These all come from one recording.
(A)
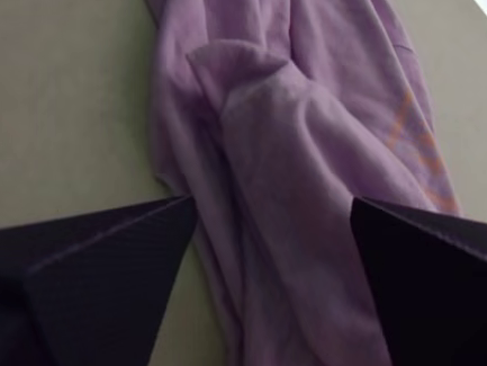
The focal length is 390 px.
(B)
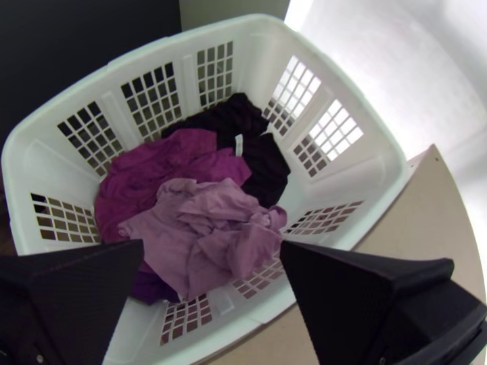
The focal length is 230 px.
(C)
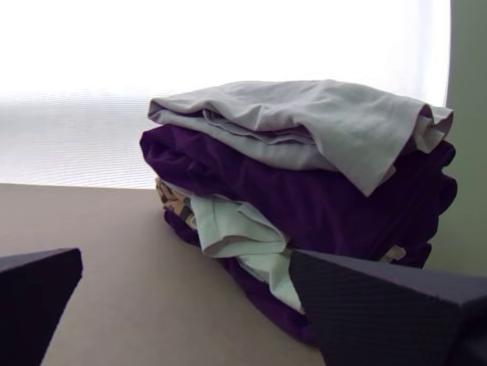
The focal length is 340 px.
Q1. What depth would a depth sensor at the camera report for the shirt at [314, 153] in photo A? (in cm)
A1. approximately 13.1 cm

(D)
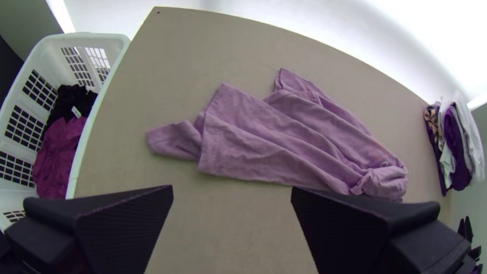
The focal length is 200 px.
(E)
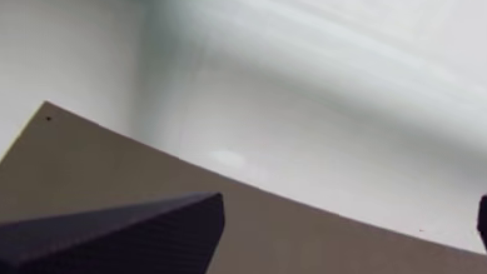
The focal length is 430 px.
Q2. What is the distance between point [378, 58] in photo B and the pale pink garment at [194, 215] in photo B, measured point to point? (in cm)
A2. approximately 49.6 cm

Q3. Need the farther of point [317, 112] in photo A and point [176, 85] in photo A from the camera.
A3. point [176, 85] in photo A

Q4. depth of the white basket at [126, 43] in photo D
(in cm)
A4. approximately 35.2 cm

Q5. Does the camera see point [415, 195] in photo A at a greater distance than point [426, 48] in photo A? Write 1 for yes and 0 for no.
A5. 0

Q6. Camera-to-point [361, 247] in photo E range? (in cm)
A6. approximately 55.5 cm

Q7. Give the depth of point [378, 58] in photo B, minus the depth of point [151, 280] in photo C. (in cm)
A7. 5.6 cm

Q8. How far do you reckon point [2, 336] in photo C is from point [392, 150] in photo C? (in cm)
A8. approximately 23.6 cm

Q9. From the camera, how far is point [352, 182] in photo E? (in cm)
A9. approximately 64.9 cm

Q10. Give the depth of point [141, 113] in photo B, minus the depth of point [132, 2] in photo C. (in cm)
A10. -13.0 cm

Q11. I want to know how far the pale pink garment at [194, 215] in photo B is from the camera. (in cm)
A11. approximately 39.6 cm

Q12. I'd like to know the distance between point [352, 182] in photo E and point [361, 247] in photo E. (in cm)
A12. approximately 12.3 cm

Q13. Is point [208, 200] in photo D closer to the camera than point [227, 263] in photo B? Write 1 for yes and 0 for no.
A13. 1

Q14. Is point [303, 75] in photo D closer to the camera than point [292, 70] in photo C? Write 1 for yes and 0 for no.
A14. 1

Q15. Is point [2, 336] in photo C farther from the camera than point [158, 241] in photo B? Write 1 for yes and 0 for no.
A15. 0

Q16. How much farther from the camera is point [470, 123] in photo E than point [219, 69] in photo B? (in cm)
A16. 9.1 cm

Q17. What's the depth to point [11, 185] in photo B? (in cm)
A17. approximately 20.1 cm

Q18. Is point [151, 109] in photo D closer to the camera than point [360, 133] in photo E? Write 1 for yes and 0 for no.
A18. 1

